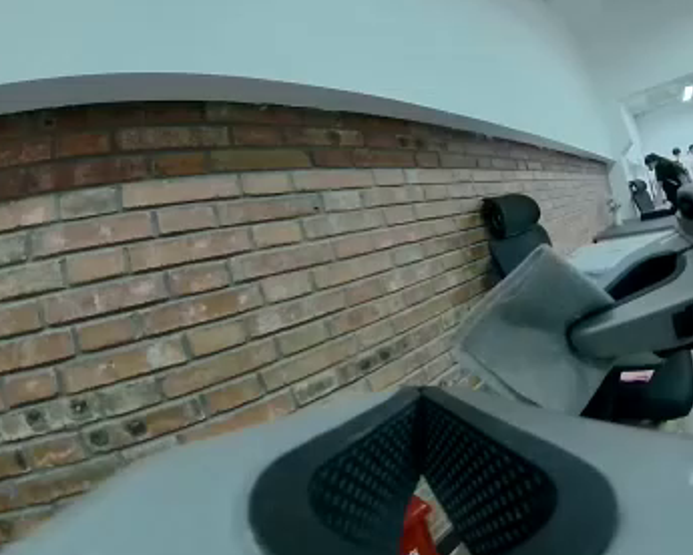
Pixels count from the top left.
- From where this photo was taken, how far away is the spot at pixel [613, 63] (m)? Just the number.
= 1.876
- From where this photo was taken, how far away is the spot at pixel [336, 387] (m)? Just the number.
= 0.715
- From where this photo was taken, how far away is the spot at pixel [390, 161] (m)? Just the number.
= 0.848
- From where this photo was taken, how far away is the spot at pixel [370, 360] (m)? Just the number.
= 0.767
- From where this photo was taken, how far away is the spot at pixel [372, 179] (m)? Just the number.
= 0.812
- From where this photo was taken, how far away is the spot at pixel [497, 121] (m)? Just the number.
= 0.931
